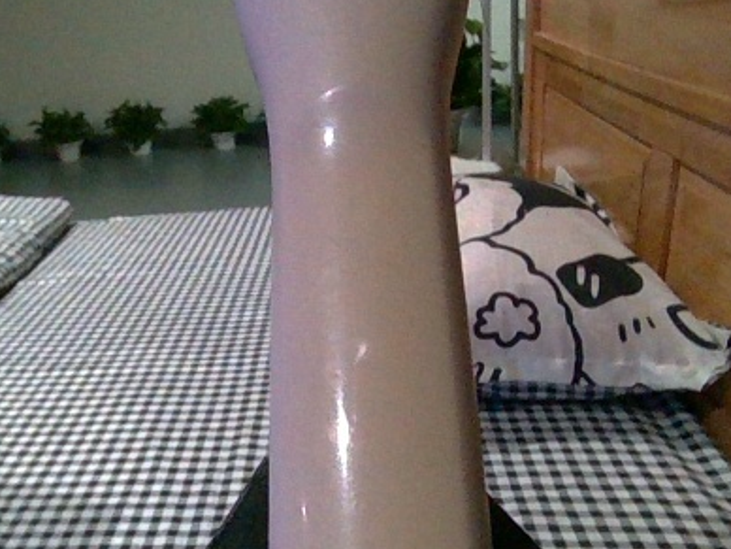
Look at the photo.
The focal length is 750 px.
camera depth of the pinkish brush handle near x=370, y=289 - 3.4 in
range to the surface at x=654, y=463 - 30.2 in
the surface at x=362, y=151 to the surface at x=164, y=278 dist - 49.8 in
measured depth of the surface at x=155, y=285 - 50.1 in
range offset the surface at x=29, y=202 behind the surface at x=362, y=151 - 59.7 in
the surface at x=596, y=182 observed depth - 47.5 in
